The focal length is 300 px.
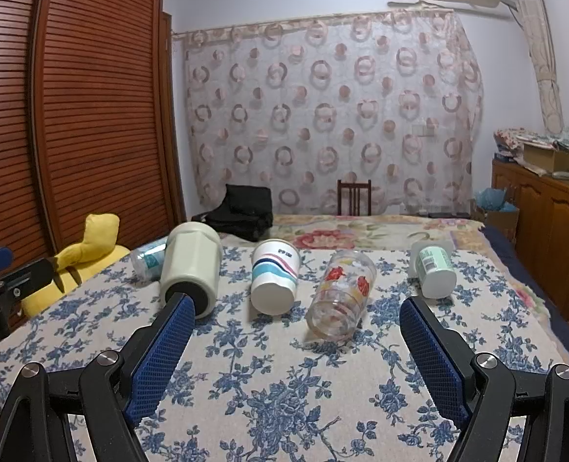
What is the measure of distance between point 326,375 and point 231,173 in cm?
215.5

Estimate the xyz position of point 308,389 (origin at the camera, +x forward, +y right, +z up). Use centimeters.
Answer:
(23.9, 2.0, -14.0)

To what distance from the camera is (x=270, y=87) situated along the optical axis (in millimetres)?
2003

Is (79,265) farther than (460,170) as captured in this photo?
No

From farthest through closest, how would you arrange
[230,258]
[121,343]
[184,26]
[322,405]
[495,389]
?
[184,26], [230,258], [121,343], [322,405], [495,389]

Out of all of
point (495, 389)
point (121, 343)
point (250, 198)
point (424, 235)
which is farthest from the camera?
point (250, 198)

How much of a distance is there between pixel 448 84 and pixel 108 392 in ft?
7.412

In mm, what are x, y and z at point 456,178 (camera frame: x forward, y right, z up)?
(1870, 1220, 365)

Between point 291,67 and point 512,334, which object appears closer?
point 512,334

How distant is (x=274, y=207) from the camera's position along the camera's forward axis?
2288 mm

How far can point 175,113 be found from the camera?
85.21 inches

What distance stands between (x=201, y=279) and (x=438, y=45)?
2.181 meters

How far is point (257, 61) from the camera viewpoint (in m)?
1.951

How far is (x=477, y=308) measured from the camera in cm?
30.6

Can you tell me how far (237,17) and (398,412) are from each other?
248.9cm

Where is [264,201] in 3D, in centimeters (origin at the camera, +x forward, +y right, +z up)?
(141.4, -9.4, 13.8)

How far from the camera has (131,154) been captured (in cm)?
113.3

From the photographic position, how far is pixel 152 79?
47.02 inches

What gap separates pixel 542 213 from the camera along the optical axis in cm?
117.7

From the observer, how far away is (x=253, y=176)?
2.251 meters

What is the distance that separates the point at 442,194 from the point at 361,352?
6.589 ft

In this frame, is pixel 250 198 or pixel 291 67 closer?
pixel 250 198

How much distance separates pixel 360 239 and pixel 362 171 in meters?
0.961
